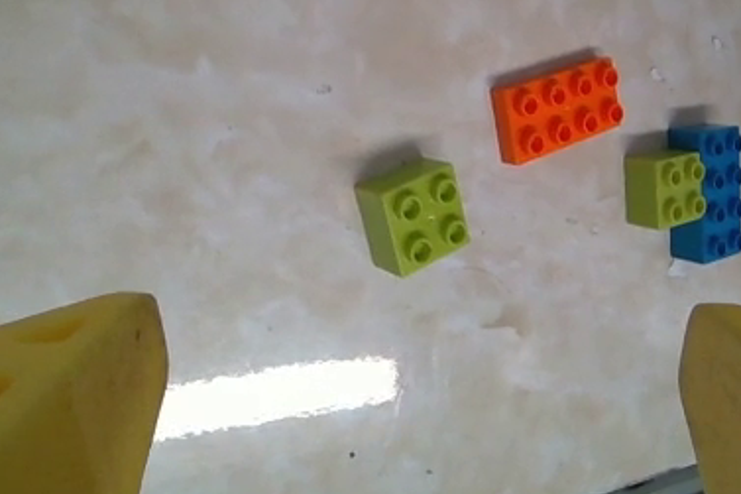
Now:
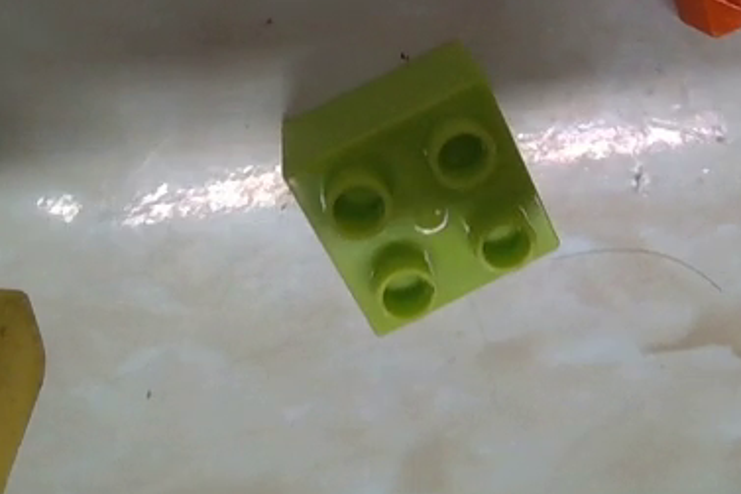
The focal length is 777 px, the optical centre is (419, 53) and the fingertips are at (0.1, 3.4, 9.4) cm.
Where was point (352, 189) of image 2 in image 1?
[409, 200]
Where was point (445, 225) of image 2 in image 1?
[436, 223]
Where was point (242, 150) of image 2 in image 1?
[338, 197]
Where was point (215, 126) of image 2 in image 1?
[330, 184]
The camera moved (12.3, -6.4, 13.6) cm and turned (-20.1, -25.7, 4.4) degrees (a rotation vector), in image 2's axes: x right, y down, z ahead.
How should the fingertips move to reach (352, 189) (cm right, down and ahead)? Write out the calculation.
In image 1: (409, 200)
Lens distortion: small
Without the rotation = (409, 200) rotated by (20.1, 25.7, -4.4) degrees = (785, -94)
Disparity in x = 785 - 352 = 433 px
Pixels from centre = 785 - 419 = 366 px
Depth = (focal length · move right - pixels from centre · move ahead) / disparity = (777 · 12.3 - 366 · 13.6) / 433 = (9557.1 - 4977.6) / 433 = 4579.5 / 433 = 10.6 cm
Right of the camera = (x - centre x) · depth / focal length = (352 - 419) · 10.6 / 777 = -0.9 cm
Down from the camera = (y - centre y) · depth / focal length = (189 - 53) · 10.6 / 777 = 1.9 cm
From the fingertips = (right, down, depth) - fingertips = (-0.9, 1.9, 10.6) - (0.1, 3.4, 9.4) = (-1.0, -1.5, 1.2) cm
Between the fingers? no
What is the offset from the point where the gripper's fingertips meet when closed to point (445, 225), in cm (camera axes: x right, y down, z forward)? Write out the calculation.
In image 1: (436, 223)
Lens distortion: small
Without the rotation = (436, 223) rotated by (20.1, 25.7, -4.4) degrees = (818, -71)
Disparity in x = 818 - 445 = 373 px
Pixels from centre = 818 - 419 = 399 px
Depth = (focal length · move right - pixels from centre · move ahead) / disparity = (777 · 12.3 - 399 · 13.6) / 373 = (9557.1 - 5426.4) / 373 = 4130.7 / 373 = 11.1 cm
Right of the camera = (x - centre x) · depth / focal length = (445 - 419) · 11.1 / 777 = 0.4 cm
Down from the camera = (y - centre y) · depth / focal length = (225 - 53) · 11.1 / 777 = 2.5 cm
From the fingertips = (right, down, depth) - fingertips = (0.4, 2.5, 11.1) - (0.1, 3.4, 9.4) = (0.3, -0.9, 1.7) cm
Between the fingers? no
